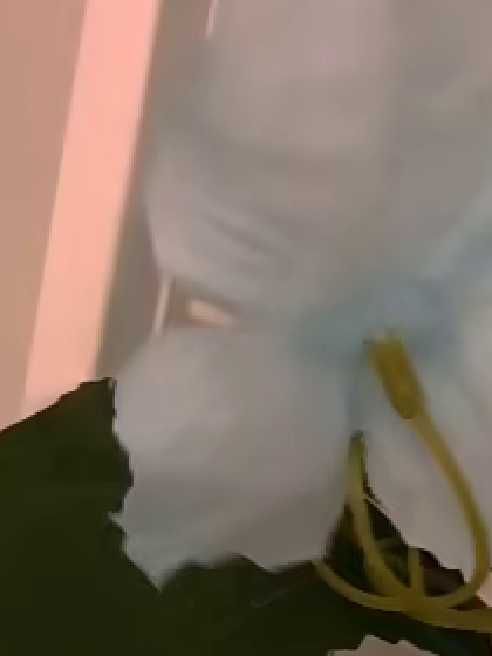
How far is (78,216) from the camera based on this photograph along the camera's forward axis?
0.20 metres

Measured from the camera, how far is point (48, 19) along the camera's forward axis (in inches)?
13.35

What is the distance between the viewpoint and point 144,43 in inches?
7.75

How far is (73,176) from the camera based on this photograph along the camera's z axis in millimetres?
199

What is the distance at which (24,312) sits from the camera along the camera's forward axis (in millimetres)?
332

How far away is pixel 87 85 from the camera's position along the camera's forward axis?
201 millimetres

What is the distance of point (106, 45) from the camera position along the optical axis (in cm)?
20.0
